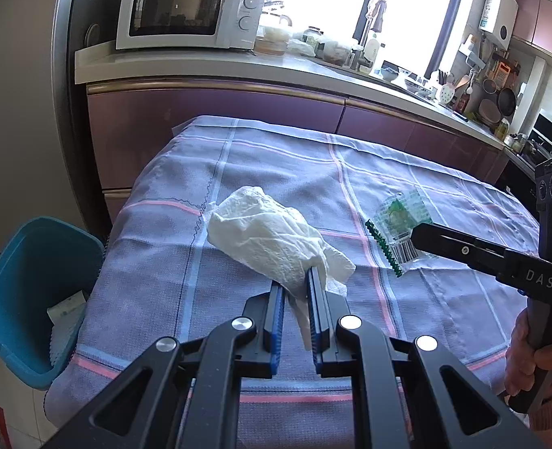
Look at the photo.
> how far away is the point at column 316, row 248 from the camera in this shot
Approx. 0.124 meters.
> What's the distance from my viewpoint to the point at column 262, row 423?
Approx. 0.118 meters.
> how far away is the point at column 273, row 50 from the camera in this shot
Approx. 0.756 meters.
